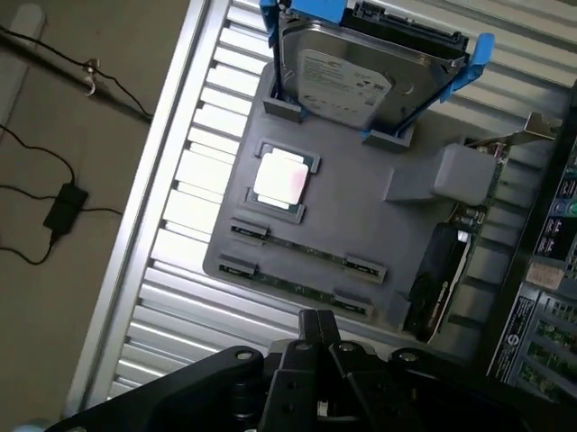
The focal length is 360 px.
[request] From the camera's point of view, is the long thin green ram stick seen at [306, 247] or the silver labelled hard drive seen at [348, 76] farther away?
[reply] It would be the long thin green ram stick.
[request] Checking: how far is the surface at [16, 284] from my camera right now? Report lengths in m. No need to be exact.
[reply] 1.19m.
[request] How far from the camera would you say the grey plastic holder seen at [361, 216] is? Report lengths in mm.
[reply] The grey plastic holder seen at [361, 216] sits about 330mm away.
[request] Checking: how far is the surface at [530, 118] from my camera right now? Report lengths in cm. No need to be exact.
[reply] It's 21cm away.
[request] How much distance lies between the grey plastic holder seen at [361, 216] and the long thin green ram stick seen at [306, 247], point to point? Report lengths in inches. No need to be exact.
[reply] It comes to 2in.
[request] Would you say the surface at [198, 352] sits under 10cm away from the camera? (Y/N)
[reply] N.
